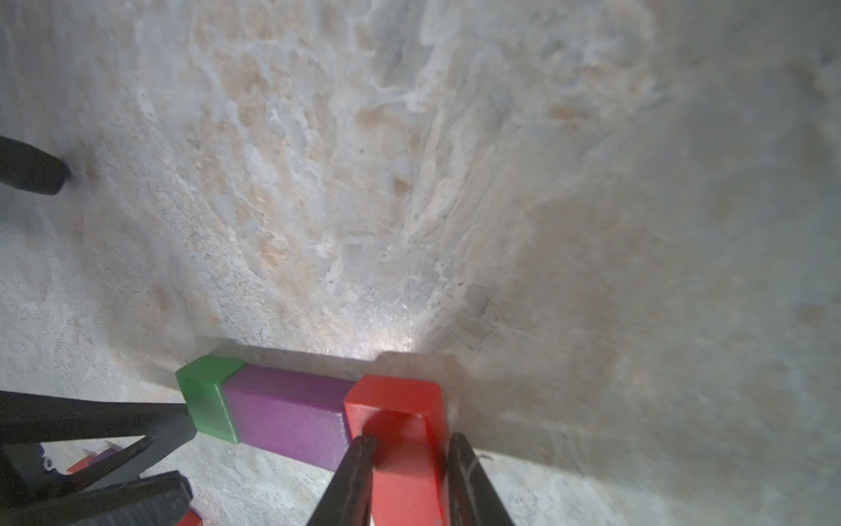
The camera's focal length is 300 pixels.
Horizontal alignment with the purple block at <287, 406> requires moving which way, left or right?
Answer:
From what I can see, left.
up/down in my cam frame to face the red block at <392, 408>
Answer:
Up, in the image.
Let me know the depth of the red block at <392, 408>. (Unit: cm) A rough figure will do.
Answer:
9 centimetres, roughly.
